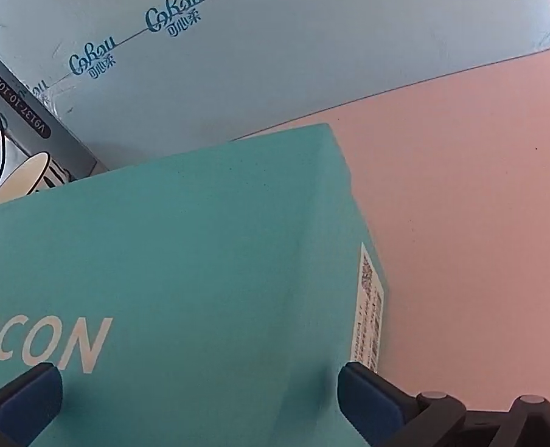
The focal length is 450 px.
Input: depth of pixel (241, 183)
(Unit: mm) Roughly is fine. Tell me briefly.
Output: The distance between the lens and pixel (241, 183) is 159 millimeters.
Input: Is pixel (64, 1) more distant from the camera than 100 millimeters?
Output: yes
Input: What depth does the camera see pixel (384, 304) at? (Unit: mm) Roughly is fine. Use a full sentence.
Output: The distance from the camera to pixel (384, 304) comes out to 237 millimeters.
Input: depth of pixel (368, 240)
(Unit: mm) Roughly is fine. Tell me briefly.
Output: The range from the camera to pixel (368, 240) is 216 millimeters.
